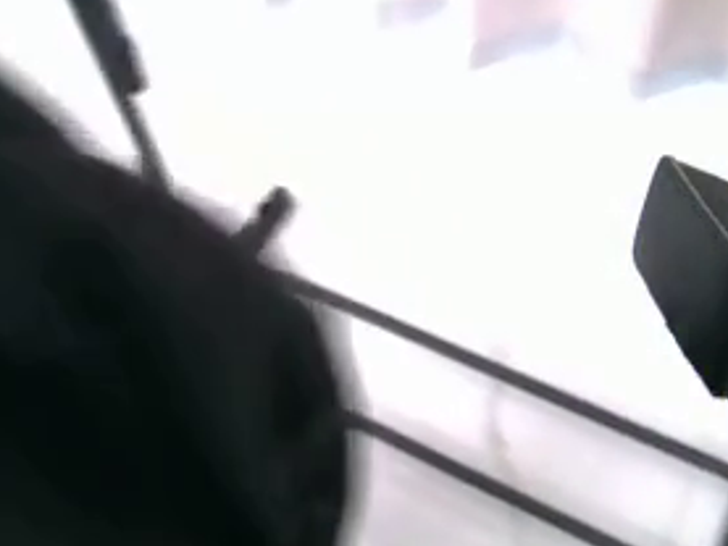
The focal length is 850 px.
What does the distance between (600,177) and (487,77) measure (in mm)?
234

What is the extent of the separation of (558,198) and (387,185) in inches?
9.51

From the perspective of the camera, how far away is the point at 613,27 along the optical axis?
1189 mm

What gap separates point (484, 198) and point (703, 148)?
0.299m

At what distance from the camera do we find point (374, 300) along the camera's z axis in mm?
1192

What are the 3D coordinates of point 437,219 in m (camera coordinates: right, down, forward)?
(0.101, -0.079, 1.239)

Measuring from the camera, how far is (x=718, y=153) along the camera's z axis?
1.229 meters

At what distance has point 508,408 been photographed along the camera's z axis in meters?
1.110

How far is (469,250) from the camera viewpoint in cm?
121.4

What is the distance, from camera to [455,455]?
3.560ft

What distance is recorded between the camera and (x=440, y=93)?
1341mm

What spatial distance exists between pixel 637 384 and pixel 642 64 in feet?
1.430

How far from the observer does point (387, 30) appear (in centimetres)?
138.3

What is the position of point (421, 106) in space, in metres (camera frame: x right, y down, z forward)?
(0.086, -0.261, 1.332)

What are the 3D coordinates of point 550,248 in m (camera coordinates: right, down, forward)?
(0.250, -0.037, 1.205)

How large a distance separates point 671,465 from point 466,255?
0.362 m

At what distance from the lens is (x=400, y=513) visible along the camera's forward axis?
3.469 ft
